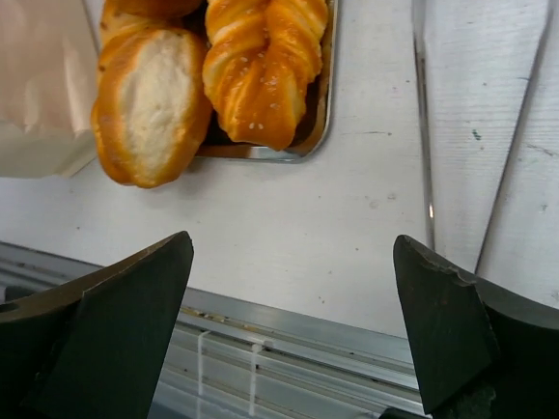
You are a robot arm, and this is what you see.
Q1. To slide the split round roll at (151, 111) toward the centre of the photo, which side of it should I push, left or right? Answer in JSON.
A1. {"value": "left"}

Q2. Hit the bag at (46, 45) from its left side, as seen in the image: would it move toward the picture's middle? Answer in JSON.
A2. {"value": "yes"}

